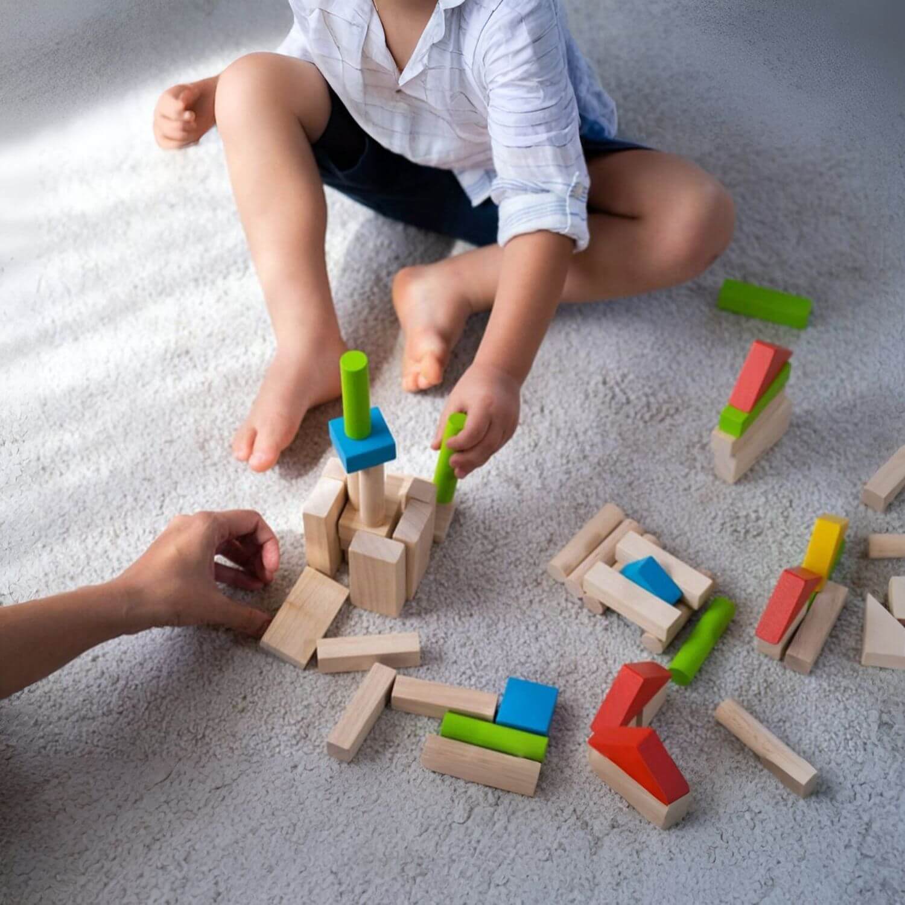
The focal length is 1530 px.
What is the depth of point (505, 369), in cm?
126.1
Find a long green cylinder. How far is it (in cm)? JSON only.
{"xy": [443, 460], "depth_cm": 124.2}
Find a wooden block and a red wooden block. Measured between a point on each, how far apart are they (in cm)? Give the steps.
Wooden block: at (481, 765), depth ≈ 114.6 cm
Red wooden block: at (642, 759), depth ≈ 109.5 cm
Offset in the image plane ≈ 11.5 cm
Depth offset = 114.6 − 109.5 = 5.1 cm
Straight-line distance = √(offset in the image plane² + depth offset²) = √(11.5² + 5.1²) = 12.6 cm
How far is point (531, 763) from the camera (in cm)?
114.3
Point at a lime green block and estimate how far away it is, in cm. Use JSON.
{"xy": [493, 736], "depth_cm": 116.1}
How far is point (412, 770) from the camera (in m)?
1.162
